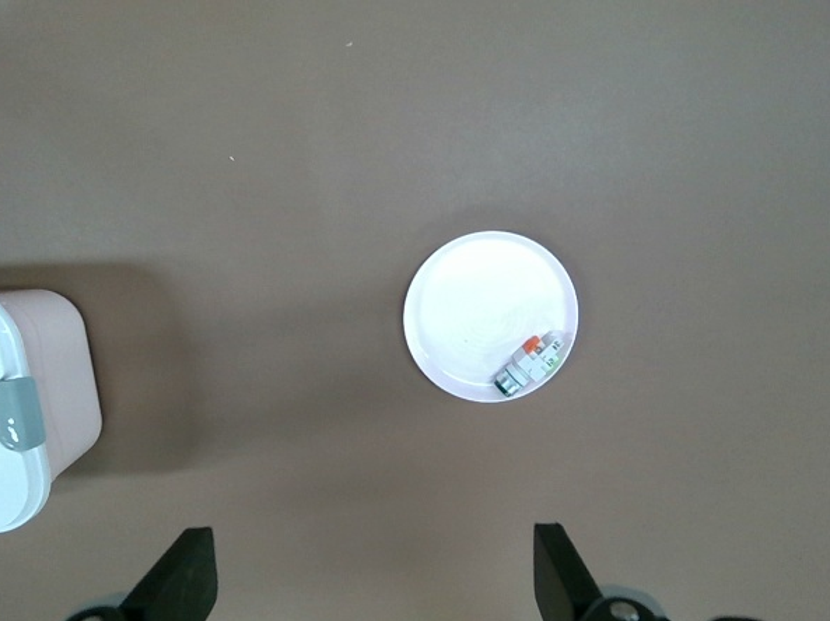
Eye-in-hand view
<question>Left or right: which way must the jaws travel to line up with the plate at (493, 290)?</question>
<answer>right</answer>
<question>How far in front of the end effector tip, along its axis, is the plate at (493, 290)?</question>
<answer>roughly 42.8 cm</answer>
